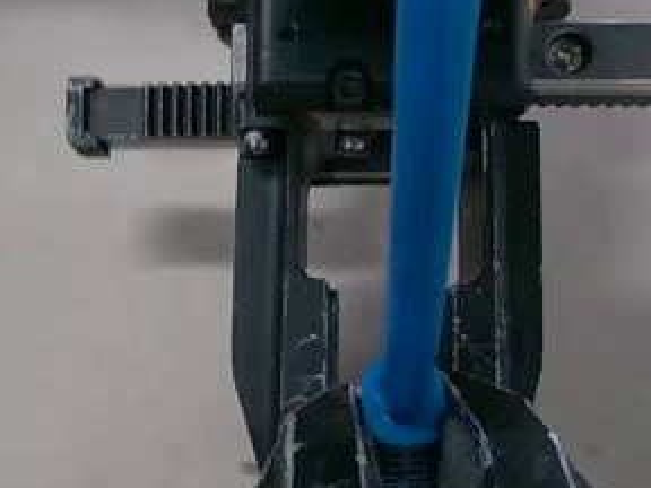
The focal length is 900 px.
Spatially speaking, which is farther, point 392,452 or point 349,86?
point 349,86

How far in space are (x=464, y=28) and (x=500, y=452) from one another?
0.035m

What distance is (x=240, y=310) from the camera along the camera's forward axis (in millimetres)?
128

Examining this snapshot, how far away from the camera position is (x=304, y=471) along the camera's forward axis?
0.073m

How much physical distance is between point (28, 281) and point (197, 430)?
43 millimetres

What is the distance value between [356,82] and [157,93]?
4.3 centimetres

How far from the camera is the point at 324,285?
0.127 metres

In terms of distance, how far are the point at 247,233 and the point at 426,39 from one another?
68mm

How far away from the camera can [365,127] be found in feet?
0.431

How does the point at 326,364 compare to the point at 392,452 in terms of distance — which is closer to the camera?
the point at 392,452

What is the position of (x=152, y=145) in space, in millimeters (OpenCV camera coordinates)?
(-30, -17, 153)

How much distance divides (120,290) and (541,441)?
104mm

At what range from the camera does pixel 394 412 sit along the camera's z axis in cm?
8.7

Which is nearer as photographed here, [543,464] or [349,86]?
[543,464]

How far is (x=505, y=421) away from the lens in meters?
0.080

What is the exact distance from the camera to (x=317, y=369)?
12.3 centimetres

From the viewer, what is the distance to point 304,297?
12.6 cm

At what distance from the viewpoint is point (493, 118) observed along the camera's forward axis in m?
0.128

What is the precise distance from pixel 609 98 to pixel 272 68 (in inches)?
2.13

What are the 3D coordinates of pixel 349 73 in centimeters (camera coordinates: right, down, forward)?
(0.3, -2.2, 12.1)

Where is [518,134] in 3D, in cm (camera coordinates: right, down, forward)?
(2.7, -1.5, 12.8)
